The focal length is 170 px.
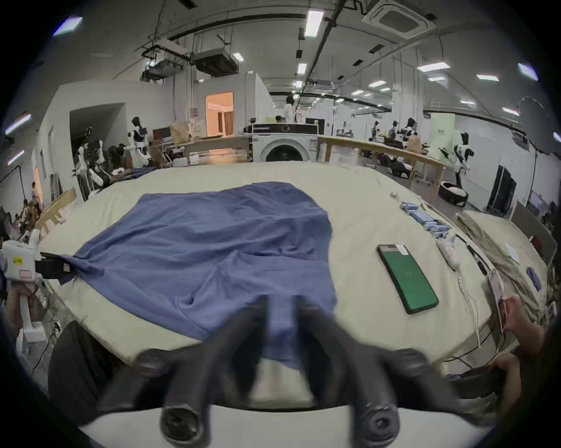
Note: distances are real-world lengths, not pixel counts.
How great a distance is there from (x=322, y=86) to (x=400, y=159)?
563.0cm

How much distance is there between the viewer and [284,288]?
0.215 metres

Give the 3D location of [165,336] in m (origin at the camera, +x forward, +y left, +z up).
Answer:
(0.149, 0.150, -0.146)

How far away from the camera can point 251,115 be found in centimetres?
517.3

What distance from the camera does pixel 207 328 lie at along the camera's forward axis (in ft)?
0.538

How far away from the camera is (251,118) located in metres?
2.488

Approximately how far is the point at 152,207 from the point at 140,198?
14.1cm

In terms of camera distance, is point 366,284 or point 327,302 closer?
point 327,302

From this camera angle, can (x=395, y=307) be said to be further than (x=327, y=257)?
No

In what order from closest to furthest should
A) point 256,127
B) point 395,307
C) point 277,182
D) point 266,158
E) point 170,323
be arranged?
1. point 170,323
2. point 395,307
3. point 277,182
4. point 256,127
5. point 266,158

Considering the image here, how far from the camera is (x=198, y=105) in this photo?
4726mm

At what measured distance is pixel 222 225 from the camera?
34.2 cm

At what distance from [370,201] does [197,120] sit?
6901 millimetres

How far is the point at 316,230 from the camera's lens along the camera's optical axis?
334mm

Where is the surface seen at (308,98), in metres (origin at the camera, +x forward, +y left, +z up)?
(6.192, -1.293, 5.832)

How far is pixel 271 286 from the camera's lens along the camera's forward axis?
215 millimetres

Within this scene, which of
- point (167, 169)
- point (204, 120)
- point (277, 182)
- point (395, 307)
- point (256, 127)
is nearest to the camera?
point (395, 307)

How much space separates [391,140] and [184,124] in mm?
2460

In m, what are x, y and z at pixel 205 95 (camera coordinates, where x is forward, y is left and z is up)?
(4.563, 2.794, 4.801)

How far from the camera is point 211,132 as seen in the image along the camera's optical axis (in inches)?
220.75

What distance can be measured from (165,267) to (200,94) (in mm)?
7101

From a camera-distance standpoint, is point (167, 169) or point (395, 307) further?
point (167, 169)

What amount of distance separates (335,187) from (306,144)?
93.4cm
